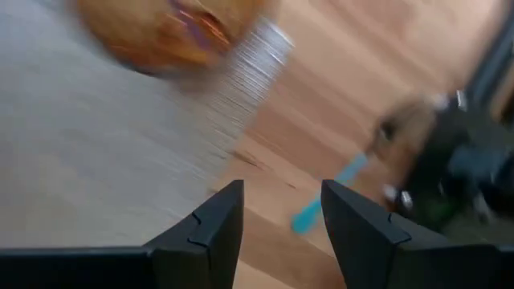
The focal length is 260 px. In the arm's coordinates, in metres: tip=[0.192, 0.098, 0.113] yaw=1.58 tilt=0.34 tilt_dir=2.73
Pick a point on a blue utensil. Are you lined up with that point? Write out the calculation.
Blue utensil: at (305, 220)
Spot straight below the gripper: (252, 158)
Gap right in the picture ≈ 0.048 m
Gap up in the picture ≈ -0.058 m
Picture right, in the arm's axes = (cos(yaw), sin(yaw)) = (cos(1.58), sin(1.58)) = (-0.009, 1.000)
Picture up, in the arm's axes = (-sin(yaw), cos(yaw)) = (-1.000, -0.009)
Move = gap right × picture right + gap up × picture up = 0.048 × (-0.009, 1.000) + (-0.058) × (-1.000, -0.009) = (0.058, 0.049) m
New position = tip + move = (0.192, 0.098) + (0.058, 0.049) = (0.250, 0.147) m
Distance to move = √(0.058² + 0.049²) = 0.076 m
Lined up (within 0.02 m)? 0.076 ≥ 0.02, so no
